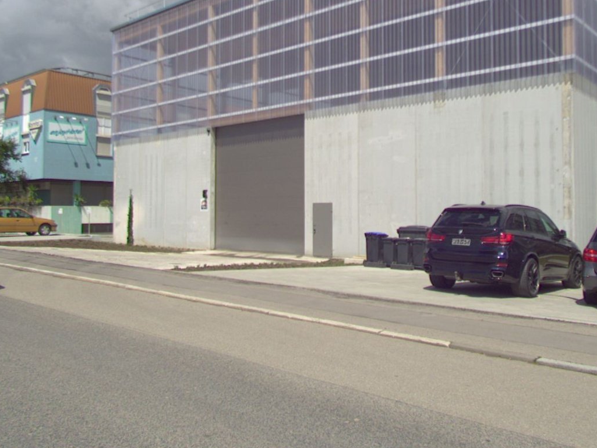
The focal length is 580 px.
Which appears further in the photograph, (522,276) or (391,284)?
(391,284)

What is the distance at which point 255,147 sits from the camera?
2720 cm

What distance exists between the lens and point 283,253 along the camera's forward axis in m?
25.9

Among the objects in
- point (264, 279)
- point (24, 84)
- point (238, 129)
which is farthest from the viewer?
point (24, 84)

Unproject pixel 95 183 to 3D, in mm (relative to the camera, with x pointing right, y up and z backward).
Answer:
(-15868, 3116, -45862)

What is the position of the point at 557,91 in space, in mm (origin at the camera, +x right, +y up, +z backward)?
(8034, 3994, -17554)

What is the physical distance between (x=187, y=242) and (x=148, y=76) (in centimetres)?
959

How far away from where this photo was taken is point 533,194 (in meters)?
18.1

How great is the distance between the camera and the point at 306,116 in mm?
24474

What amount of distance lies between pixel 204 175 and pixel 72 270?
51.2 feet

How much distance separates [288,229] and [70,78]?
87.0 feet

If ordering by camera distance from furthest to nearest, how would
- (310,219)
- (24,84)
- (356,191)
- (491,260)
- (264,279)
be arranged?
(24,84), (310,219), (356,191), (264,279), (491,260)

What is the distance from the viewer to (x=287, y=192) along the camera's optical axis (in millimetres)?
25737

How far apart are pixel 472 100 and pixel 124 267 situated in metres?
12.5

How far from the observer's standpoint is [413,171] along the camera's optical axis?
21064 mm

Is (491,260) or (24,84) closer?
(491,260)

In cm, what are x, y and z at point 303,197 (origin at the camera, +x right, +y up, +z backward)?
(25, 113, -2522)

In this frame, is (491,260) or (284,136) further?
(284,136)

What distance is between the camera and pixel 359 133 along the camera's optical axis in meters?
22.7

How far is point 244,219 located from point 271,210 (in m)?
1.88

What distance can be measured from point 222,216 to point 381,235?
12.4 m

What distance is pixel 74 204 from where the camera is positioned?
43830 mm

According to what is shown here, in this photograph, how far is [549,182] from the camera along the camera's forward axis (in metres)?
17.8
